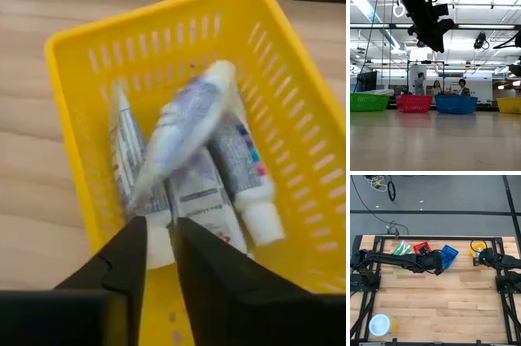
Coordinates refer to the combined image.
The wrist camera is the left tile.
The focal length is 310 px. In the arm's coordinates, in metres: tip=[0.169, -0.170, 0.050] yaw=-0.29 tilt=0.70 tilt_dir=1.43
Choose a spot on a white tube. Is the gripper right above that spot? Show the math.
White tube: at (182, 121)
Spot straight below the gripper: (169, 241)
Error right in the picture ≈ 0.008 m
Error up in the picture ≈ 0.058 m
Picture right, in the arm's axes = (cos(yaw), sin(yaw)) = (cos(-0.29), sin(-0.29)) = (0.958, -0.286)
Picture up, in the arm's axes = (-sin(yaw), cos(yaw)) = (0.286, 0.958)
Move = error right × picture right + error up × picture up = 0.008 × (0.958, -0.286) + 0.058 × (0.286, 0.958) = (0.024, 0.053) m
Target = tip + move = (0.169, -0.170) + (0.024, 0.053) = (0.193, -0.117) m
Length of the move = √(0.024² + 0.053²) = 0.058 m
Lined up (within 0.02 m)? 0.058 ≥ 0.02, so no
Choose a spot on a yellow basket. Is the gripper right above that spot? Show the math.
Yellow basket: at (332, 182)
Spot straight below the gripper: (169, 241)
Error right in the picture ≈ 0.074 m
Error up in the picture ≈ 0.024 m
Picture right, in the arm's axes = (cos(yaw), sin(yaw)) = (cos(-0.29), sin(-0.29)) = (0.958, -0.286)
Picture up, in the arm's axes = (-sin(yaw), cos(yaw)) = (0.286, 0.958)
Move = error right × picture right + error up × picture up = 0.074 × (0.958, -0.286) + 0.024 × (0.286, 0.958) = (0.078, 0.002) m
Target = tip + move = (0.169, -0.170) + (0.078, 0.002) = (0.247, -0.168) m
Length of the move = √(0.078² + 0.002²) = 0.078 m
Lined up (within 0.02 m)? 0.078 ≥ 0.02, so no
